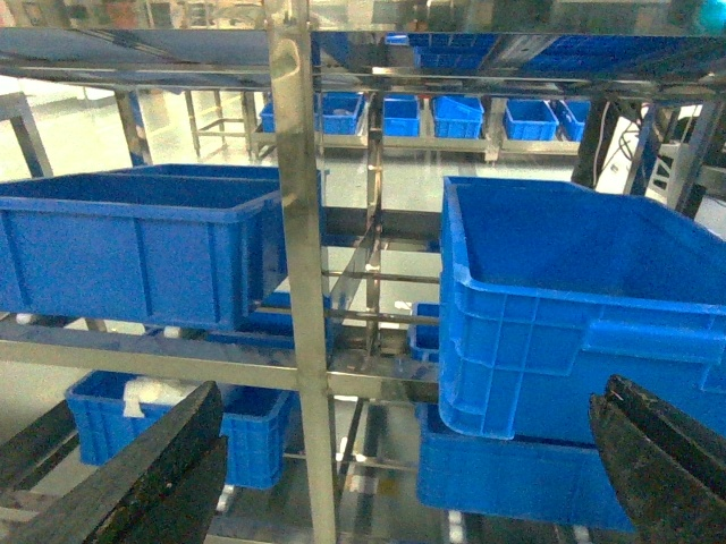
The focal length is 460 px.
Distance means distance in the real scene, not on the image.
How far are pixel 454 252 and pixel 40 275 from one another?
568 millimetres

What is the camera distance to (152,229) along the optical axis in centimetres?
58.6

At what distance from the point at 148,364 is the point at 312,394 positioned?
8.65 inches

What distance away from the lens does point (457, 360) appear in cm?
43.0

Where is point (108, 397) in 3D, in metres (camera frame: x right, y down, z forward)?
(-0.496, 0.213, 0.858)

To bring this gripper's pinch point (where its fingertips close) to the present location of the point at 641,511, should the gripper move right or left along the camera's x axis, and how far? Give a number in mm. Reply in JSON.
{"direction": "right", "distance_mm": 44}

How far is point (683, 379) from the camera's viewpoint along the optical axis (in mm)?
383

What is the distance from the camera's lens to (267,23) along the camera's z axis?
0.380 m

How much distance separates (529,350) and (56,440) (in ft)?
3.394

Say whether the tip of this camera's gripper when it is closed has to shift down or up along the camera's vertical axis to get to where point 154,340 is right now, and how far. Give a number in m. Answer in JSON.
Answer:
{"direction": "down", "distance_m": 0.054}

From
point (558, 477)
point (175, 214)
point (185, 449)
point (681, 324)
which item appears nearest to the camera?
point (185, 449)

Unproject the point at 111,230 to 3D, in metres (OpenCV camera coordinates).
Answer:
(-0.337, -0.069, 0.591)

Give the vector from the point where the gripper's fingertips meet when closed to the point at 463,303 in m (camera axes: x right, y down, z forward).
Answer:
(0.067, -0.006, 0.290)

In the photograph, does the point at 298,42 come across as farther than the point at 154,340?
No

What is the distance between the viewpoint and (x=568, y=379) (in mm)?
399

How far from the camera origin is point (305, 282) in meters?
0.502

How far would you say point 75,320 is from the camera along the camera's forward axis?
2.250 feet

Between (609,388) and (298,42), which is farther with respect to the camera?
(298,42)

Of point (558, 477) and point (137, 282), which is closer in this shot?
point (137, 282)

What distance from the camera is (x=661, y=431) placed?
8.2 centimetres

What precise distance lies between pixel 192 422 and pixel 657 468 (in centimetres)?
8.5

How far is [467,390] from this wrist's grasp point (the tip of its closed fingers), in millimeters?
342

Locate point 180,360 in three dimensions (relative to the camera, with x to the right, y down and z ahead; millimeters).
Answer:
(-247, 99, 589)

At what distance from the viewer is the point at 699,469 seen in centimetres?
7.4

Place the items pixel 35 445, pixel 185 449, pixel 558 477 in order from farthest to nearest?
pixel 35 445 > pixel 558 477 > pixel 185 449

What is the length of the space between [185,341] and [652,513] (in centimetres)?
61.1

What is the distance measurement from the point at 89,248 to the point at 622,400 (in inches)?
26.41
